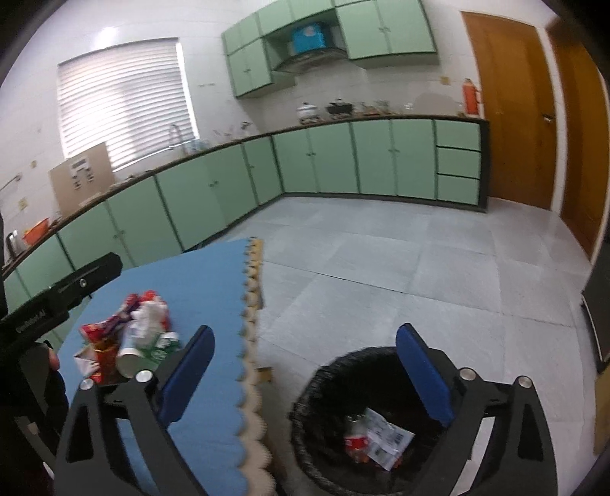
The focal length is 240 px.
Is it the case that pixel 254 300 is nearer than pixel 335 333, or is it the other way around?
pixel 254 300

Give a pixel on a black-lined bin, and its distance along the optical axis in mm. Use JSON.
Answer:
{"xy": [324, 385], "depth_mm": 439}

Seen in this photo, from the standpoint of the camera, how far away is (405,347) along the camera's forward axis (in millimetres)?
97

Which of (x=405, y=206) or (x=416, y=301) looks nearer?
(x=416, y=301)

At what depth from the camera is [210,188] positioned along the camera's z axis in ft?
6.035

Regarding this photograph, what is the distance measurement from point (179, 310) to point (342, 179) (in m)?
2.065

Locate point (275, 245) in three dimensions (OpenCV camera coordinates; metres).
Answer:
(-0.216, -0.103, 1.661)

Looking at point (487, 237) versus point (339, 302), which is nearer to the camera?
point (339, 302)

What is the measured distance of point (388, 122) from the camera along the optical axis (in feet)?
5.252

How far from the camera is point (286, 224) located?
6.442ft

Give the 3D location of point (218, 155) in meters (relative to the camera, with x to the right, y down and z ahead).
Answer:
(-0.779, -0.932, 1.833)

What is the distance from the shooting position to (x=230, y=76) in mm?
2163

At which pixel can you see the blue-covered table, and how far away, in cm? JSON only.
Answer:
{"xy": [206, 290], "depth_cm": 41.5}

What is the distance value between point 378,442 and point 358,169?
205.2 centimetres

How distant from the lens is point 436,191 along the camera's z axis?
169.4 centimetres

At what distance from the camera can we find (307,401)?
403 millimetres

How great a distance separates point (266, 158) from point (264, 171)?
15.4 centimetres

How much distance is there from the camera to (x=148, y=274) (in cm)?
53.0

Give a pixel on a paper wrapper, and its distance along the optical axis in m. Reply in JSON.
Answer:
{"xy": [381, 439], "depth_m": 0.446}

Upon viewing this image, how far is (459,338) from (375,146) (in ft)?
5.458
